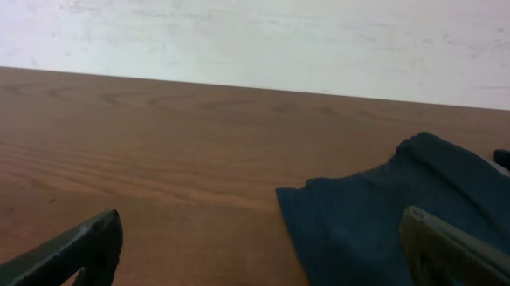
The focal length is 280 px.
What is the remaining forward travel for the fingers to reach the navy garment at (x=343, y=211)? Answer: 176 mm
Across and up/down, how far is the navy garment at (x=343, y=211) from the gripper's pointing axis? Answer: right: 93 mm, then down: 144 mm
